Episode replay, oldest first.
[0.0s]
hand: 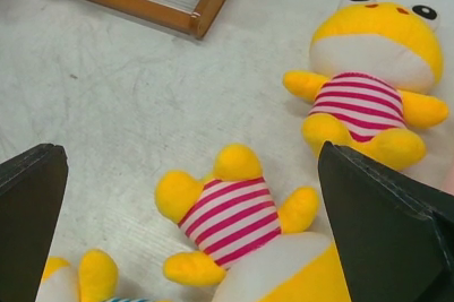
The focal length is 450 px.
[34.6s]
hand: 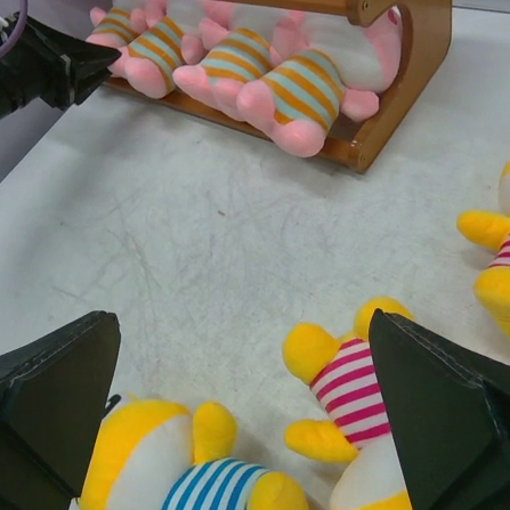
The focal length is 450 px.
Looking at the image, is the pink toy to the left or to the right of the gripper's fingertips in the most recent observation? right
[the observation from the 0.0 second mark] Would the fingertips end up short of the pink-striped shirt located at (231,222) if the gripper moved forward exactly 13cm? no
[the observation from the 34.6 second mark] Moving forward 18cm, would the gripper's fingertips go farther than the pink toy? no
